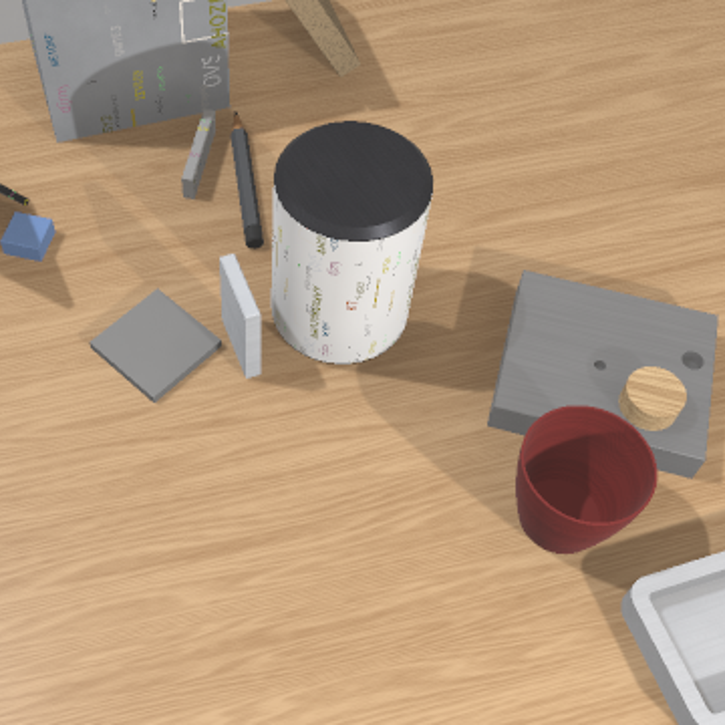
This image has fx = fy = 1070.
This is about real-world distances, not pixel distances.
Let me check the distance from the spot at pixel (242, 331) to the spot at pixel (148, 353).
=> About 6 centimetres
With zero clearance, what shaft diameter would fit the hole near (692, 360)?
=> About 1 centimetre
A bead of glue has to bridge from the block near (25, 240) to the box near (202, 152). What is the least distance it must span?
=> About 8 centimetres
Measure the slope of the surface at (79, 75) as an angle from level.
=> About 90°
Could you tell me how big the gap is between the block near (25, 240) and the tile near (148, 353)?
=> About 6 centimetres
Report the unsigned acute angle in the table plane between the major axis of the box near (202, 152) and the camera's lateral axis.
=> About 82°
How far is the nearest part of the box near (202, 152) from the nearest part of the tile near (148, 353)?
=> About 7 centimetres
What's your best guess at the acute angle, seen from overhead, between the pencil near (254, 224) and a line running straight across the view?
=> About 80°
